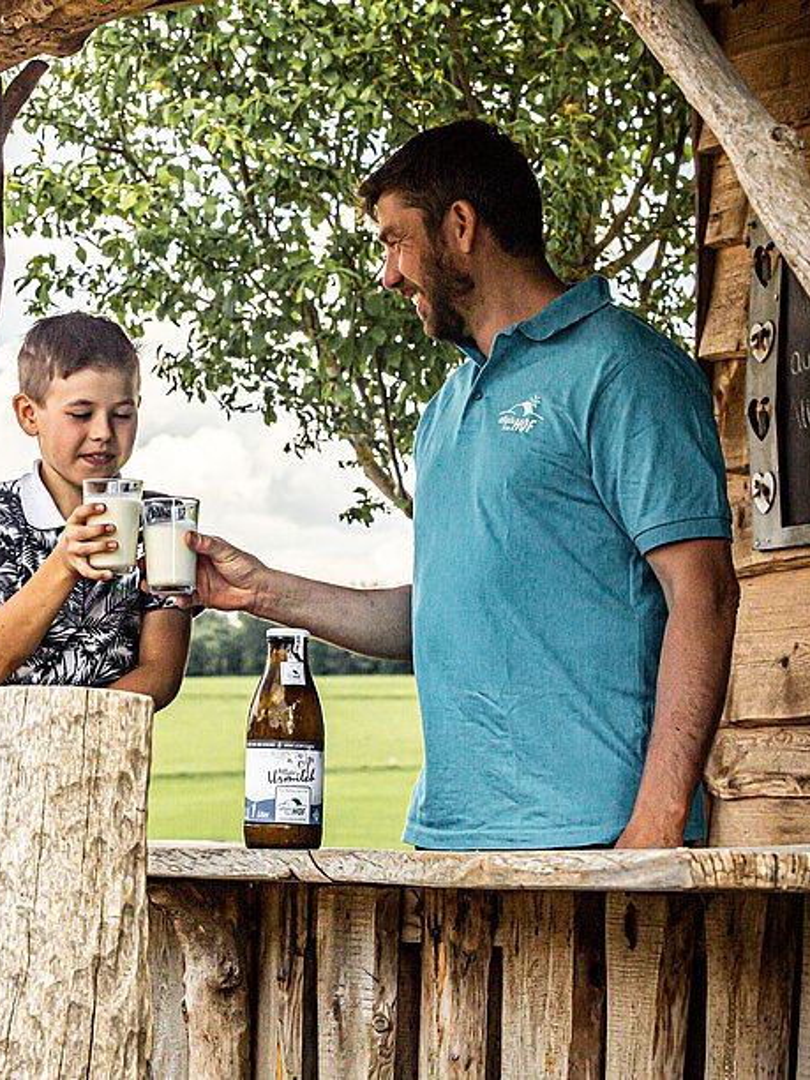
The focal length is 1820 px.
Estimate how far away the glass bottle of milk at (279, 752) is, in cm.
278.1
